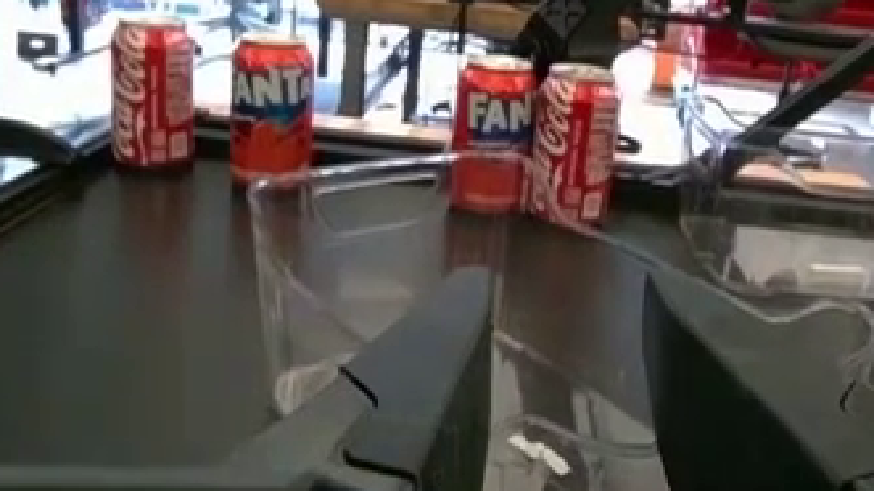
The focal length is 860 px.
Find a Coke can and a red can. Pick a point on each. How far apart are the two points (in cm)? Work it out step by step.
Coke can: pixel (574, 143), depth ≈ 67.0 cm
Red can: pixel (151, 40), depth ≈ 69.0 cm
Difference across the image ≈ 34.9 cm
Depth difference = 69.0 - 67.0 = 2.0 cm
Total distance = sqrt(difference across the image^2 + depth difference^2) = sqrt(34.9^2 + 2.0^2) = 35.0 cm
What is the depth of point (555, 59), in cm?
71.8
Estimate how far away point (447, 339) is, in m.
0.083
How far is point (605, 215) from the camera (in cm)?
71.3
